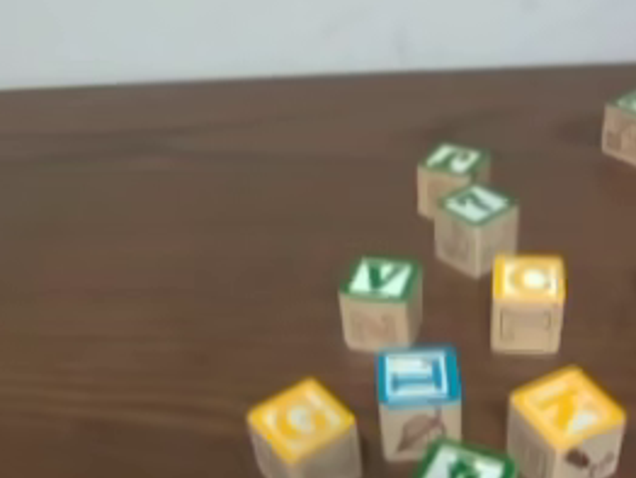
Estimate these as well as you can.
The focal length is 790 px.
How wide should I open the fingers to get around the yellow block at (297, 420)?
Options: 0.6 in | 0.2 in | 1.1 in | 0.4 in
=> 1.1 in
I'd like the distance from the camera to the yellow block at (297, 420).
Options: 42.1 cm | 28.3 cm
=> 28.3 cm
